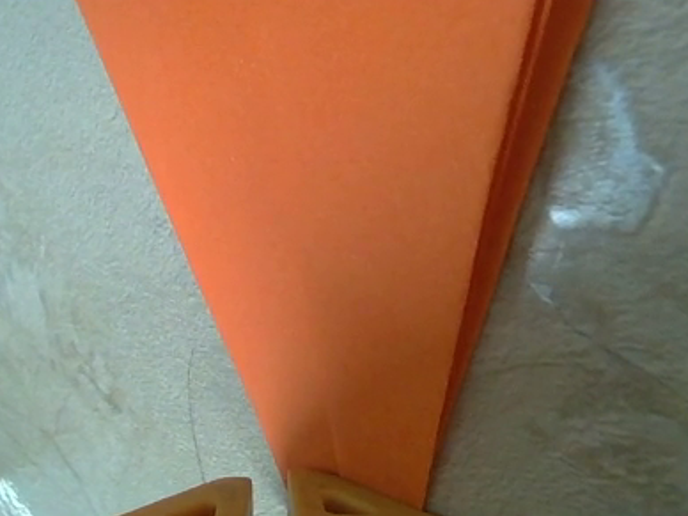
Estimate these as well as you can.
The distance between the lens and pixel 116,376 is 125 millimetres.
Looking through the camera, pixel 337,346 is about 80 millimetres away.
Measured from the camera, pixel 238,222 is 84 millimetres away.
The distance from the camera to the paper seen at 362,100 is 65 millimetres.
From the paper seen at 362,100 to pixel 201,77 it is 24 millimetres.
Between pixel 116,22 and pixel 162,34, the distance is 11 millimetres.
The distance between the camera and pixel 353,343 comes out to 78 millimetres.
In camera coordinates, pixel 162,34 has a depth of 82 millimetres.
